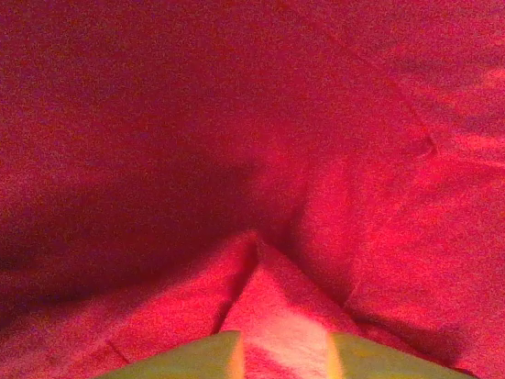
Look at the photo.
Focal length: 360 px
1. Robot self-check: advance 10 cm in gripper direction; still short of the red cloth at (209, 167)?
No
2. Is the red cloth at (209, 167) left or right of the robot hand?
left
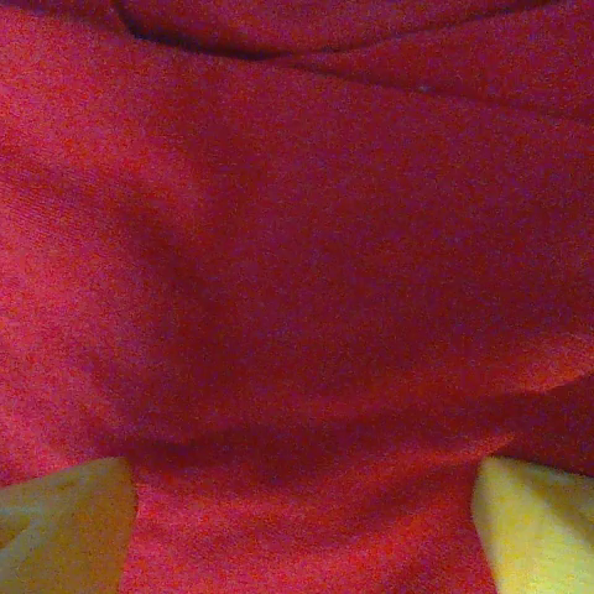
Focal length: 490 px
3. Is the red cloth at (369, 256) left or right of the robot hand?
right
